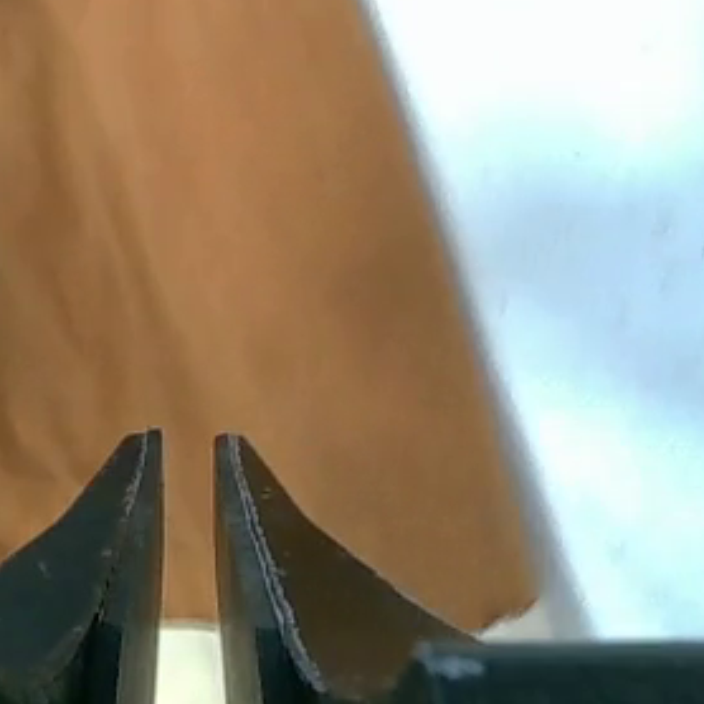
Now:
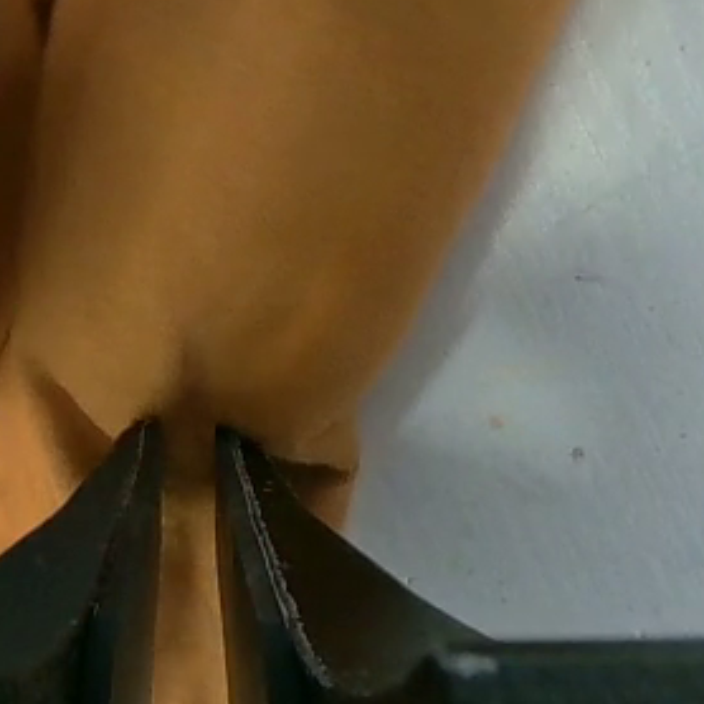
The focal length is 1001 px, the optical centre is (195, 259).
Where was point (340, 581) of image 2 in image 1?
on the gripper
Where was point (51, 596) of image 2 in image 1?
on the gripper
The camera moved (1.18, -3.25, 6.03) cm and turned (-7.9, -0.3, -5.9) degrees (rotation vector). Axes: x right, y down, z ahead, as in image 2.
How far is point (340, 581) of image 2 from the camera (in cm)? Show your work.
Same point in image 1: it moves with the camera, so can't triangulate
Depth by eye: about 8.9 cm
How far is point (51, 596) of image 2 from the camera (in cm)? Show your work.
Same point in image 1: it moves with the camera, so can't triangulate
Depth by eye: about 8.5 cm
